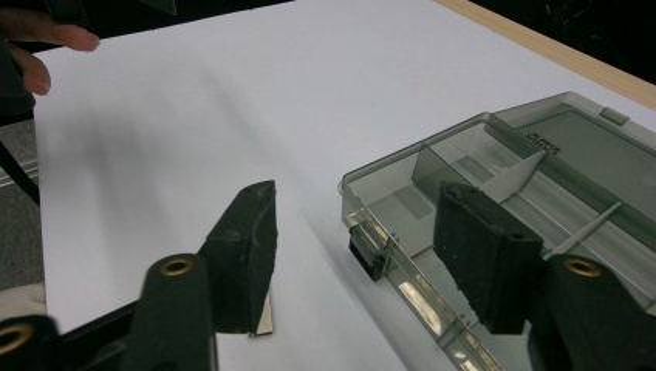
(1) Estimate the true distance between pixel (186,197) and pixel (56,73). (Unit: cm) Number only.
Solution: 24
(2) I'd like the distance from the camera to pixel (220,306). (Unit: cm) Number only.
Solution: 7
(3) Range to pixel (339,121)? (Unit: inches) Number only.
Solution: 12
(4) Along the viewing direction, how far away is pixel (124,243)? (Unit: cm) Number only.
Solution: 21
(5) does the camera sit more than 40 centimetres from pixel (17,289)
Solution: no
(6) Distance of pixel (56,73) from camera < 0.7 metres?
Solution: yes
